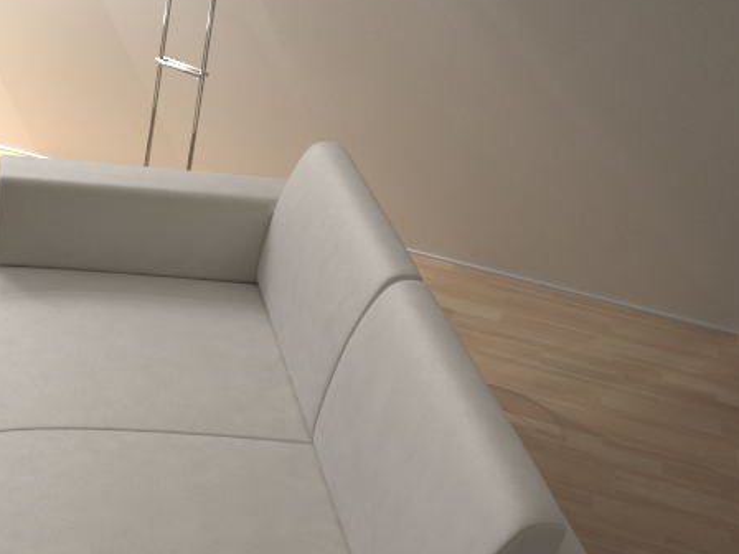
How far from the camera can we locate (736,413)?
412cm

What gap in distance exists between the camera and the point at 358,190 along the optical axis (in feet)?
9.86

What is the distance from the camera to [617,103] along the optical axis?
4.42 meters

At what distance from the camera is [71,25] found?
4698 mm

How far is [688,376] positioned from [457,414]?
216 centimetres

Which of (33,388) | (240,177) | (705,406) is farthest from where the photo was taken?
(705,406)

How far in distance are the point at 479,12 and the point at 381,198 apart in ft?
2.26

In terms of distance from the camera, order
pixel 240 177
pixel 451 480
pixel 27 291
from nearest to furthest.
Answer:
pixel 451 480 → pixel 27 291 → pixel 240 177

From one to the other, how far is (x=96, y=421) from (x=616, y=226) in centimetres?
231

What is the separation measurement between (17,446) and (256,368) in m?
0.57

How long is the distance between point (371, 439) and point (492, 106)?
224cm

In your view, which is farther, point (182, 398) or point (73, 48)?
point (73, 48)

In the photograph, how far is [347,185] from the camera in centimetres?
303

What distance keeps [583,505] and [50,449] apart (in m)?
1.44

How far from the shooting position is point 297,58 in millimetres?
4576

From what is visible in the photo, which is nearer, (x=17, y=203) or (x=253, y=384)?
(x=253, y=384)

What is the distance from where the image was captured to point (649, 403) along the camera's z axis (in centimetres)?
407

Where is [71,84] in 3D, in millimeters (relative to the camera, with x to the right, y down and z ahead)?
(-998, -634, 4774)

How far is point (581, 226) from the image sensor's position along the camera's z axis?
4588 mm

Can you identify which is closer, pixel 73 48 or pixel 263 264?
pixel 263 264

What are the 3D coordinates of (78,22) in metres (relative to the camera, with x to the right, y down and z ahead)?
(-0.96, -0.83, 4.69)

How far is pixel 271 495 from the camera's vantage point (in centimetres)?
256

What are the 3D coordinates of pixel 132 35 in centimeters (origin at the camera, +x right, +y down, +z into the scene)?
(-78, -78, 466)
